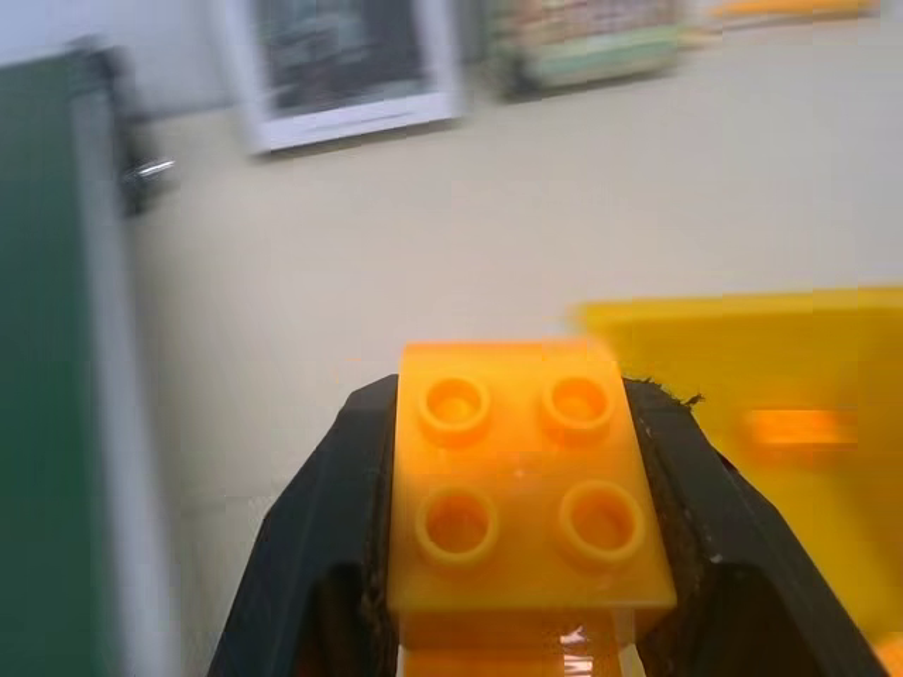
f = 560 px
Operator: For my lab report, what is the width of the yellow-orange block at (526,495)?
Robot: 3.2 centimetres
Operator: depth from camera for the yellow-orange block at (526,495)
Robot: 6.9 centimetres
